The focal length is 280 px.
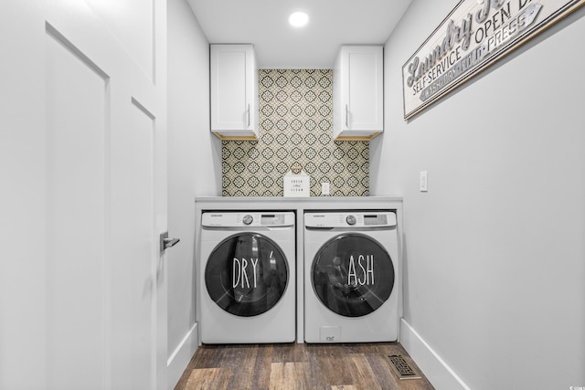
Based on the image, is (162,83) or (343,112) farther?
(343,112)

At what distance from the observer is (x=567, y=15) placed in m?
0.82

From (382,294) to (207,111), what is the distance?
1.97m

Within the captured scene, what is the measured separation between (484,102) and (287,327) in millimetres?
1732

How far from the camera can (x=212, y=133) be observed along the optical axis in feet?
8.20

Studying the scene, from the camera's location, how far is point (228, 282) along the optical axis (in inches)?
73.8

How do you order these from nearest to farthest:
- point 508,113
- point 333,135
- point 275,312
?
point 508,113 < point 275,312 < point 333,135

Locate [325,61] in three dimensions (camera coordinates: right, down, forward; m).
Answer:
(0.32, -1.29, 2.70)

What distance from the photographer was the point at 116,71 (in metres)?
0.70

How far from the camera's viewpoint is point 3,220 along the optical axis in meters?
0.40

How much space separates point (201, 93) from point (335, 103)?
1266 mm

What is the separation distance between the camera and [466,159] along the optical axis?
4.20 ft

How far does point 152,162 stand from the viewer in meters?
0.95

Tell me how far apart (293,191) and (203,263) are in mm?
1098

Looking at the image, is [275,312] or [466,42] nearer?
[466,42]

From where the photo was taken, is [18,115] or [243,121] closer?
[18,115]

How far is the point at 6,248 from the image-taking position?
1.32 feet

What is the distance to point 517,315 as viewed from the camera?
1007 millimetres

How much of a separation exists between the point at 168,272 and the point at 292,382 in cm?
92

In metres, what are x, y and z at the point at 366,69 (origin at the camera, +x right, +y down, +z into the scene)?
(0.65, -1.09, 2.43)

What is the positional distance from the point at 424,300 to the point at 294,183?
146cm

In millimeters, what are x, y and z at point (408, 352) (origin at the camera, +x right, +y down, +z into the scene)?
(767, 1043, 1850)

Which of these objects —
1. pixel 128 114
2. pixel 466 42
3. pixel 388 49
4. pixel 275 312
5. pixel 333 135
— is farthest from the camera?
pixel 333 135
